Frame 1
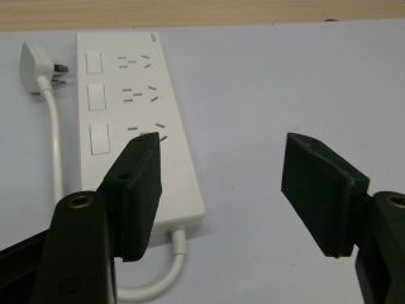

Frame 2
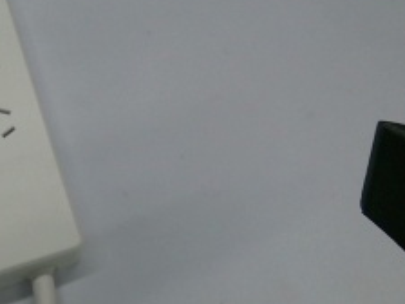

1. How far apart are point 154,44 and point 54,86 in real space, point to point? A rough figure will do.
9 cm
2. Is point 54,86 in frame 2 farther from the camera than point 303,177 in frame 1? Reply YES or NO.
YES
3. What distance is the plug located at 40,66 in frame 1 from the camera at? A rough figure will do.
24 cm
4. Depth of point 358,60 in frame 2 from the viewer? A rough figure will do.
37 cm
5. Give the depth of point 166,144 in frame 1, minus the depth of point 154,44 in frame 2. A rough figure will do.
-7 cm
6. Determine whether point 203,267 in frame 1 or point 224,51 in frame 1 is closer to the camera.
point 203,267 in frame 1
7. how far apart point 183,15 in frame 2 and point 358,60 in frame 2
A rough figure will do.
16 cm
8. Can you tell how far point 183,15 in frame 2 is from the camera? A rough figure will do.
32 cm
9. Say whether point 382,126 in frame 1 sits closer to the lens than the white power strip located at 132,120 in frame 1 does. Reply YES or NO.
NO
